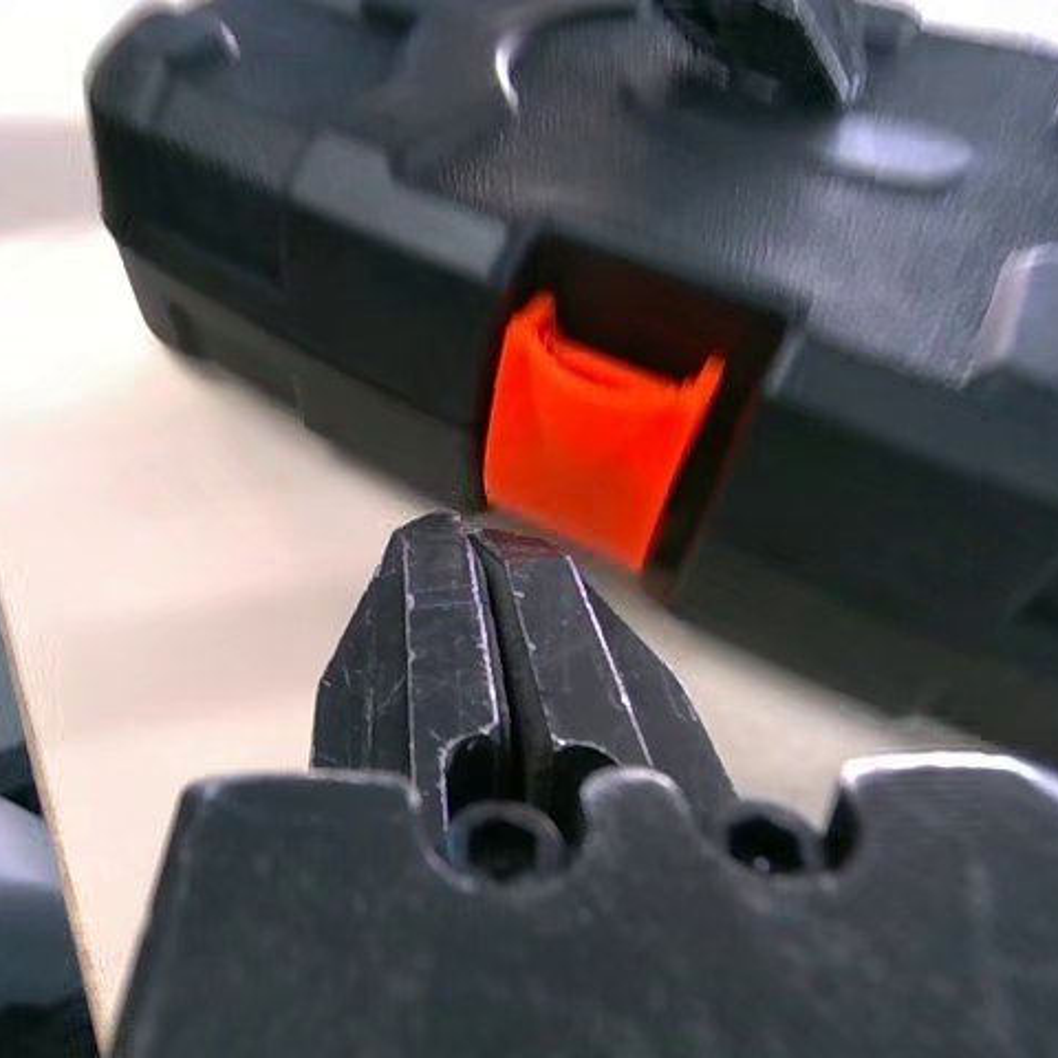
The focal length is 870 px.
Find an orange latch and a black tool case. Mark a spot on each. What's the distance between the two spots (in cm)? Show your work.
Orange latch: pixel (589, 439), depth ~ 12.5 cm
Black tool case: pixel (845, 203), depth ~ 13.1 cm
Offset across the image ~ 5.5 cm
Depth offset = 13.1 - 12.5 = 0.6 cm
Straight-line distance = sqrt(offset across the image**2 + depth offset**2) = sqrt(5.5**2 + 0.6**2) = 5.5 cm
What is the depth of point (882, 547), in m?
0.12
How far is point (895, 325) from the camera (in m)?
0.11
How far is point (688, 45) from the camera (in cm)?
16.3
